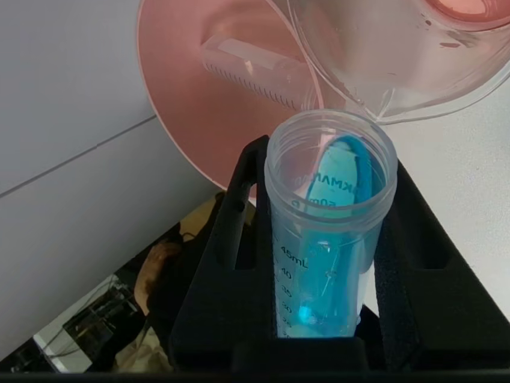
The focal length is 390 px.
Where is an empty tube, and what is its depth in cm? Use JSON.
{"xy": [259, 72], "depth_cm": 24.2}
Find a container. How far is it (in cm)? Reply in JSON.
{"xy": [415, 70], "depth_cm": 23.5}
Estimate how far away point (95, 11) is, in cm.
29.2
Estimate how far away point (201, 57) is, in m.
0.286
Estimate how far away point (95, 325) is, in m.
1.812
